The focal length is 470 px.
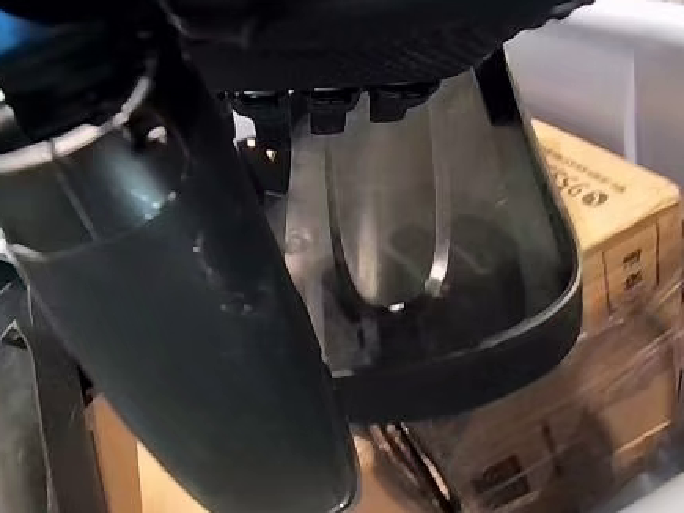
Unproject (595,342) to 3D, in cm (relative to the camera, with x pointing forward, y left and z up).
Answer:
(19.8, -9.6, -3.3)

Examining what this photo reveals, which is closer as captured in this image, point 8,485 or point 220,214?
point 220,214

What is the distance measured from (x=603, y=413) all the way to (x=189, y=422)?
20.8cm

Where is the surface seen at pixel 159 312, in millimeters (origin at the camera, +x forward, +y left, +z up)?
(58, 23, -7)

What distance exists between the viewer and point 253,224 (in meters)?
0.063

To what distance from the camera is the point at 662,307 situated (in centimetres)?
20.2

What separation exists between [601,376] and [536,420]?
0.031 meters

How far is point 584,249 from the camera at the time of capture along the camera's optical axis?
0.576 feet

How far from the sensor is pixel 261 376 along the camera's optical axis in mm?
66

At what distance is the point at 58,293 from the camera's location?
0.056 metres

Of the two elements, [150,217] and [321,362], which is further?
[321,362]

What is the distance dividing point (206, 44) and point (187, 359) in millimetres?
42

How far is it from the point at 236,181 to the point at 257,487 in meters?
0.047

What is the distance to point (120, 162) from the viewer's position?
50 millimetres

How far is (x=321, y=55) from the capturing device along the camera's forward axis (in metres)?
0.069

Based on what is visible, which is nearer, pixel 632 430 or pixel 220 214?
pixel 220 214

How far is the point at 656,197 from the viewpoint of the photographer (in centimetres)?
18.1

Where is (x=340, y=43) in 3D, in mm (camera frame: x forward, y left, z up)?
(66, 0, 30)

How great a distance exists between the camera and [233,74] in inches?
2.85

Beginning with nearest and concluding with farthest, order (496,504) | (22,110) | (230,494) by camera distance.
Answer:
(22,110) → (230,494) → (496,504)

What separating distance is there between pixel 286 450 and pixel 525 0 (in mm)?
68

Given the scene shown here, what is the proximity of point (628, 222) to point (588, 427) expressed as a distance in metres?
0.096

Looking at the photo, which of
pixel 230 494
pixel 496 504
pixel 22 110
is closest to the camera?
pixel 22 110
